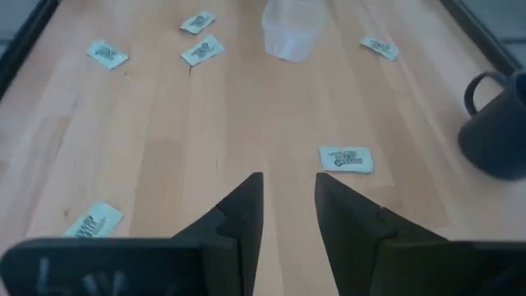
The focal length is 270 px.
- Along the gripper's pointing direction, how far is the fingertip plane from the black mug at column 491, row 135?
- approx. 7.3 inches
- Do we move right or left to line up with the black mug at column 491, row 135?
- right
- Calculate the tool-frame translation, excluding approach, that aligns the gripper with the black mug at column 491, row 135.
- right: 9.6 inches, down: 1.4 inches
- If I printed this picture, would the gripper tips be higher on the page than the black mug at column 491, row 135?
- no
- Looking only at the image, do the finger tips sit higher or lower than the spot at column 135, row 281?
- higher
